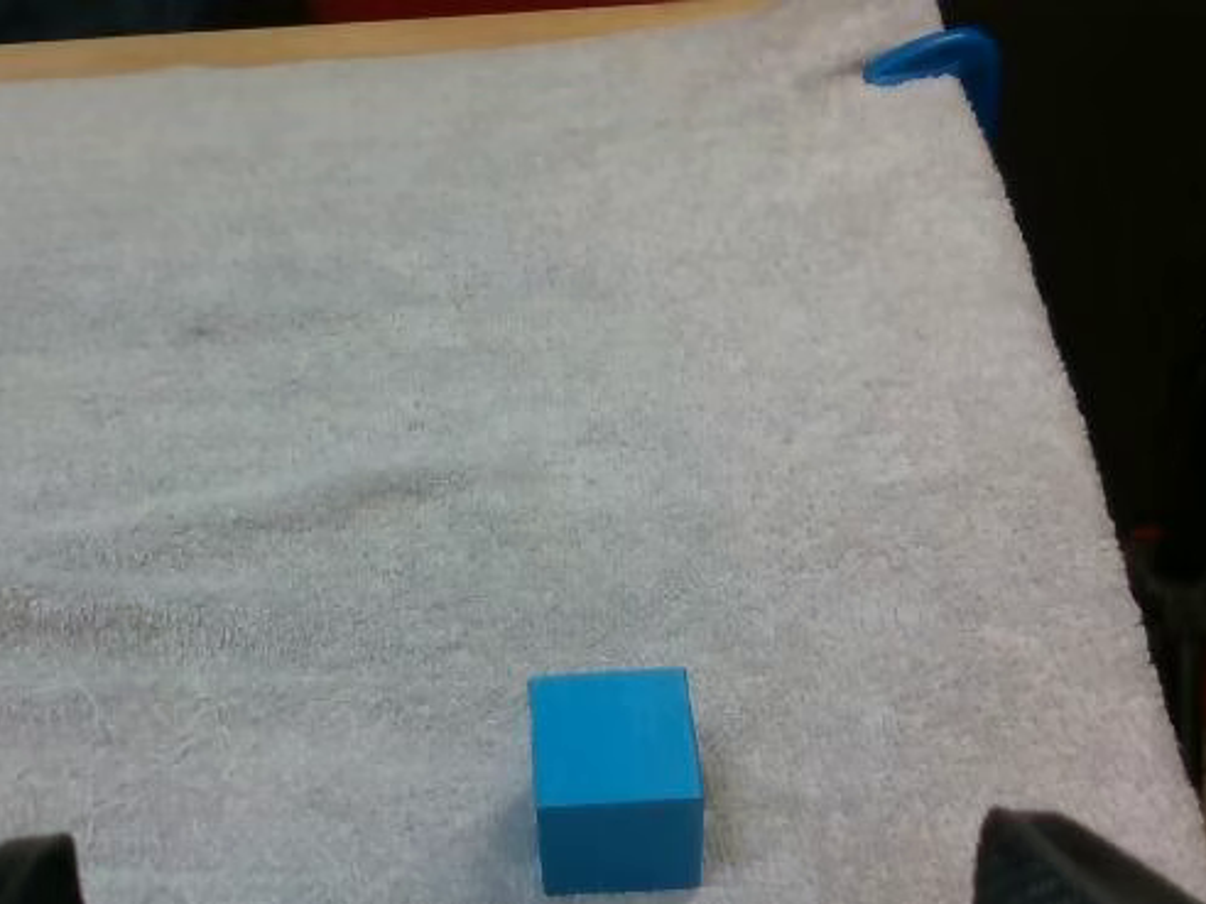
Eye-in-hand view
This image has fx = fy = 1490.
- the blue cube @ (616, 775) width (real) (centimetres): 3.8
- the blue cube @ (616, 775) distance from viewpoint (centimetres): 33.7
